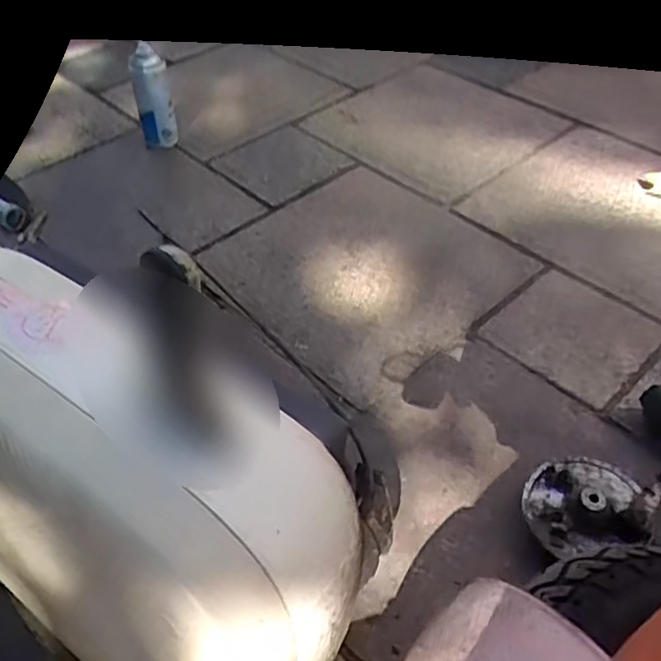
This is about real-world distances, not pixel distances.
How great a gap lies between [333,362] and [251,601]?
0.51 metres

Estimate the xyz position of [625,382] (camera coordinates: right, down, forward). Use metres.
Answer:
(0.377, 0.067, 0.840)

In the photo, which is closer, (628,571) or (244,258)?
(628,571)

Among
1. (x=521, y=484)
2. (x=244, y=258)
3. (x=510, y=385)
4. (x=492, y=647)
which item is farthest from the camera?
(x=244, y=258)

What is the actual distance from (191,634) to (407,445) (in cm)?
43.9

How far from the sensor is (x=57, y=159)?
1.25m

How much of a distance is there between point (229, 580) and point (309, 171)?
909mm

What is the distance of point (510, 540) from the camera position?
703mm

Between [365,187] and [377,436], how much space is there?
565mm

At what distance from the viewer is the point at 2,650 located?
0.62 meters

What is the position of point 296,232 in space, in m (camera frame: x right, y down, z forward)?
(-0.054, -0.156, 1.039)

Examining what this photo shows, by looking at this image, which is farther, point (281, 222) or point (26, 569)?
point (281, 222)

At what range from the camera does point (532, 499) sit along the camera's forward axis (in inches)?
26.79

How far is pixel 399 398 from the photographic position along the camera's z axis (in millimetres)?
825

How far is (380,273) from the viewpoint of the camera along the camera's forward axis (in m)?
0.98

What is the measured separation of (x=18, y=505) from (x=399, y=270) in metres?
0.66

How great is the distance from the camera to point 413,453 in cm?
76.9

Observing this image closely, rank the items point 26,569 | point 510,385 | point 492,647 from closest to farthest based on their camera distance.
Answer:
point 492,647, point 26,569, point 510,385

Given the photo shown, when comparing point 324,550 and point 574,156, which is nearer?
point 324,550

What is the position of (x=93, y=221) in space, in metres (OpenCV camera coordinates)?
(-0.383, -0.176, 1.059)

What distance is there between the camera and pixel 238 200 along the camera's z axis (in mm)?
1120

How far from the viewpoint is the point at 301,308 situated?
946 millimetres

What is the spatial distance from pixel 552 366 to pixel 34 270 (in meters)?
0.63
